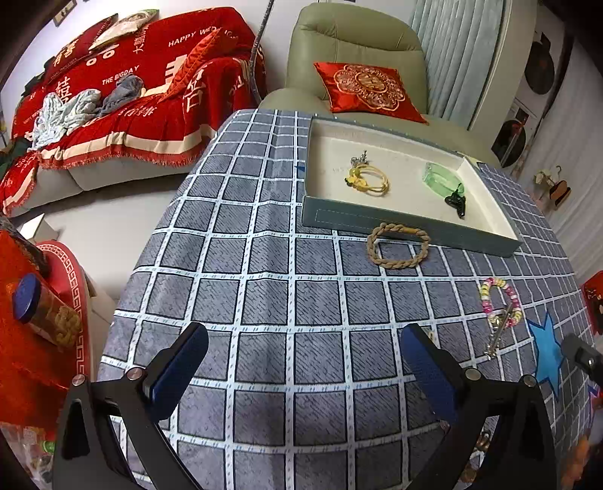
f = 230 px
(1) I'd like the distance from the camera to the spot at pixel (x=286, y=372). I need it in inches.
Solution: 5.5
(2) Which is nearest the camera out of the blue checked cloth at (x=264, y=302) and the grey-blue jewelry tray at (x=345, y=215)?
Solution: blue checked cloth
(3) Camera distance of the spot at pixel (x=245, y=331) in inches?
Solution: 6.1
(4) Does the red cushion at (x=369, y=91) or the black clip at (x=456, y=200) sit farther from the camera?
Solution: red cushion
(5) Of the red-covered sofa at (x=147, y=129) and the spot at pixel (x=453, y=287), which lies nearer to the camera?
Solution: spot at pixel (x=453, y=287)
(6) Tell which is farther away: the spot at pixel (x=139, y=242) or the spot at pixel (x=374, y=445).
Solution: spot at pixel (x=139, y=242)
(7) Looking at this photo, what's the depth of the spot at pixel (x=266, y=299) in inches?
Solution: 6.7
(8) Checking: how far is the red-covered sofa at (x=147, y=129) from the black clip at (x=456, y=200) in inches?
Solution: 39.9
